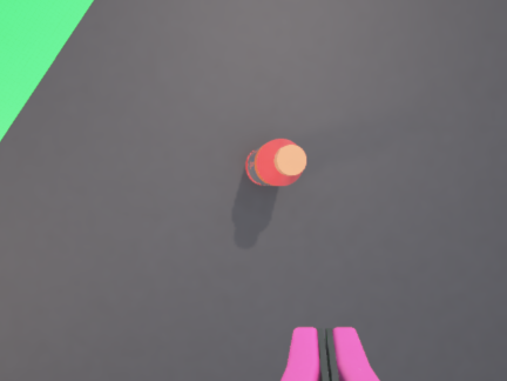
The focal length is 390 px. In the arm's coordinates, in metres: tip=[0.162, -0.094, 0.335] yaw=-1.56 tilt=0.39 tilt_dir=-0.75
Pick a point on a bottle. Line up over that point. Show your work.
Bottle: at (276, 164)
Going straight down, the gripper lands at: (225, 230)
Offset right in the image ≈ 0.038 m
Offset up in the image ≈ 0.081 m
Image right, in the arm's axes = (cos(yaw), sin(yaw)) = (cos(-1.56), sin(-1.56)) = (0.011, -1.000)
Image up, in the arm's axes = (-sin(yaw), cos(yaw)) = (1.000, 0.011)
Move = offset right × image right + offset up × image up = 0.038 × (0.011, -1.000) + 0.081 × (1.000, 0.011) = (0.081, -0.037) m
New position = tip + move = (0.162, -0.094) + (0.081, -0.037) = (0.243, -0.131) m
Distance to move = √(0.081² + (-0.037)²) = 0.089 m
Lined up already (within 0.02 m)? 0.089 ≥ 0.02, so no
